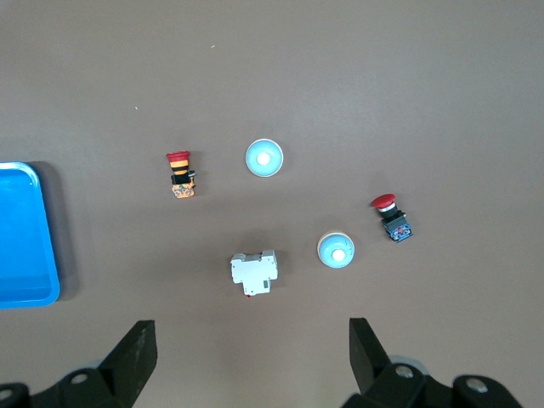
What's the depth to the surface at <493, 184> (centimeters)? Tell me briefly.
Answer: In this image, the depth of the surface at <493, 184> is roughly 56.0 cm.
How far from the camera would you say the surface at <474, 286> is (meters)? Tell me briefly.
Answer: In this image, the depth of the surface at <474, 286> is roughly 0.592 m.
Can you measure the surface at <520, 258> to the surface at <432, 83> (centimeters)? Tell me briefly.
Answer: The 3D distance between the surface at <520, 258> and the surface at <432, 83> comes to 34.8 cm.
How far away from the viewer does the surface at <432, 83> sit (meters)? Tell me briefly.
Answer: Relative to the camera, the surface at <432, 83> sits at a depth of 0.536 m.
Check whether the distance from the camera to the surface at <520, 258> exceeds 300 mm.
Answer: yes
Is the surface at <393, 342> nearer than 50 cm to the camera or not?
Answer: no
